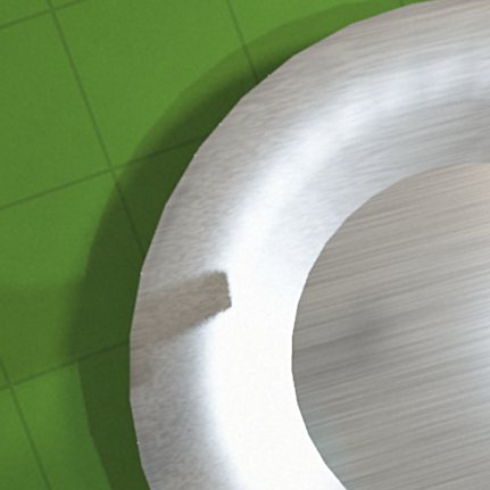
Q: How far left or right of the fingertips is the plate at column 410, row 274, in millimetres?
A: Right: 48 mm.
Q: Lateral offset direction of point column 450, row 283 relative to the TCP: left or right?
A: Right.
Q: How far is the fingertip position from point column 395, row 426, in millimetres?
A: 95 mm.
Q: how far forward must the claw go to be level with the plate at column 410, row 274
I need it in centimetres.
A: 8.1 cm.
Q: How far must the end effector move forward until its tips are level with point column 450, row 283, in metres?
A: 0.080 m.
